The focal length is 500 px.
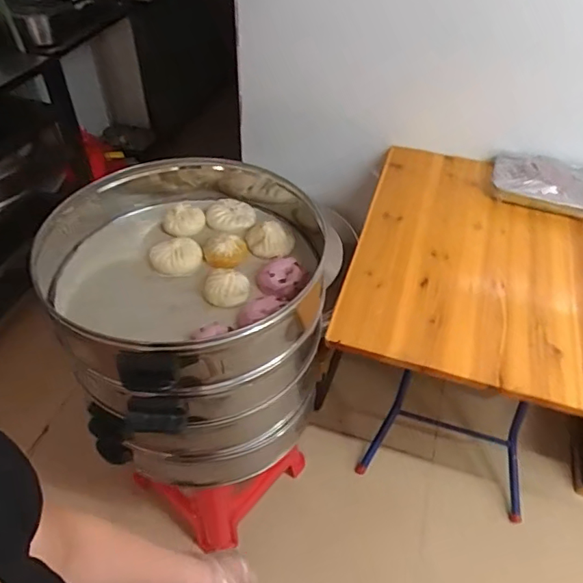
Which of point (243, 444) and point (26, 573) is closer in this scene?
point (26, 573)

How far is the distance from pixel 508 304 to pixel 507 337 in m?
0.099

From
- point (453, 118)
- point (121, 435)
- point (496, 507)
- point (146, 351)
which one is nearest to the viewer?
point (146, 351)

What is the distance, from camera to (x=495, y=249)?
1217mm

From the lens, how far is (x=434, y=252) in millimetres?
1193

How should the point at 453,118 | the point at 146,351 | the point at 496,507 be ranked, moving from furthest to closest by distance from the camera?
1. the point at 453,118
2. the point at 496,507
3. the point at 146,351

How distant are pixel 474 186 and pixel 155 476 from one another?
107.4 cm

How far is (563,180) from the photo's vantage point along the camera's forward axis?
1.306 meters

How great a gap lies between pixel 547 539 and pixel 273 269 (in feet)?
4.020

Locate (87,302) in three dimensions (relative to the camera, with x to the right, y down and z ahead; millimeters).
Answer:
(-375, 19, 933)

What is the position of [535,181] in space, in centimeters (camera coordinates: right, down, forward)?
(63.4, -28.6, 130.2)

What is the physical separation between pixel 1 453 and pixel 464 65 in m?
1.855

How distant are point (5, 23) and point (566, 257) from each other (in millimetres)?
1841

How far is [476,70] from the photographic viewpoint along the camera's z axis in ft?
5.716

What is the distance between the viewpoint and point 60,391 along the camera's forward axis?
1815mm

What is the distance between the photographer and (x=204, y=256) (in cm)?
100.6

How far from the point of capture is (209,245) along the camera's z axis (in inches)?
39.44

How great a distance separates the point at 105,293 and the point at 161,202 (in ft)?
0.989

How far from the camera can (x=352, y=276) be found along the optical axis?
1112 millimetres

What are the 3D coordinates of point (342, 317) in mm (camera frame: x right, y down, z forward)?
(103, 52, 1021)

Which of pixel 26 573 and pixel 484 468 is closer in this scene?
pixel 26 573

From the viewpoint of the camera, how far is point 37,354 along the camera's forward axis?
177.5cm

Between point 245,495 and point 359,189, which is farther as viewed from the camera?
point 359,189
